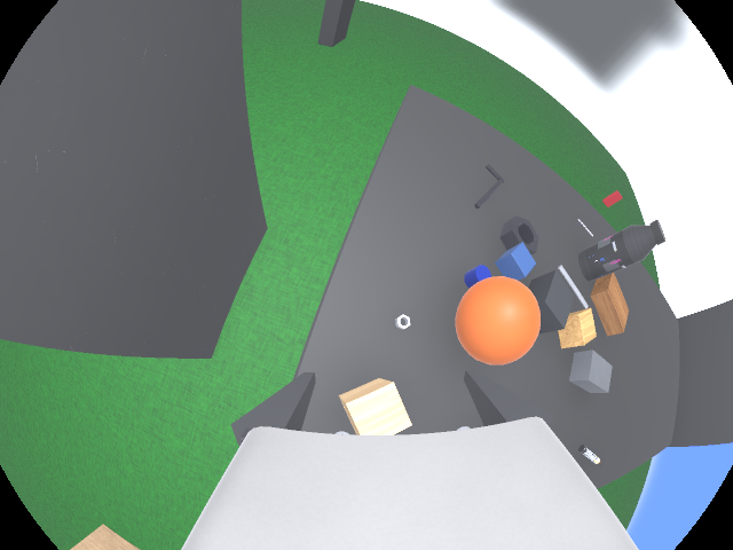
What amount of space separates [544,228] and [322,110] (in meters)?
1.36

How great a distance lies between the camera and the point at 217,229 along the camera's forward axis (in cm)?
53.8

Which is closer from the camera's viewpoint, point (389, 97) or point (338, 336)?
point (338, 336)

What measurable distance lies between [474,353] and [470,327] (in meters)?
0.02

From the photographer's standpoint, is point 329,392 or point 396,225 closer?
point 329,392

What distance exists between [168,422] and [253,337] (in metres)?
0.49

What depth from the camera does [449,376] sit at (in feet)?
0.61

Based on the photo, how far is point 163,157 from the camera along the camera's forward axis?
0.868 ft

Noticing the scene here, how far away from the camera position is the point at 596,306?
0.868 ft

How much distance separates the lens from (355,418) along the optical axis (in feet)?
0.43

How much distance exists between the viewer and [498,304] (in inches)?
5.82

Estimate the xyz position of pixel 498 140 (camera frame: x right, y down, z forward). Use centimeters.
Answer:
(19.7, -20.0, 31.1)

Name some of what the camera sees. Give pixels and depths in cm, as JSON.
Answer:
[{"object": "nut", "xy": [406, 319], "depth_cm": 18.8}, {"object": "ball", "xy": [497, 320], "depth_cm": 14.5}, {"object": "block", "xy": [552, 300], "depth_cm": 19.4}, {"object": "hex key", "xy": [491, 189], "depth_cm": 25.8}, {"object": "cap", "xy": [477, 275], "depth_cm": 20.0}]

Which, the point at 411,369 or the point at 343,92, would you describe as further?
the point at 343,92

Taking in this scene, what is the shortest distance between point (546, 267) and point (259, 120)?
1.40m

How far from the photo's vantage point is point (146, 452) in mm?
548

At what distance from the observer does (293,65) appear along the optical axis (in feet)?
4.35

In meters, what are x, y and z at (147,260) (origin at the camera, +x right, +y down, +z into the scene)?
(-0.361, -0.024, 0.314)
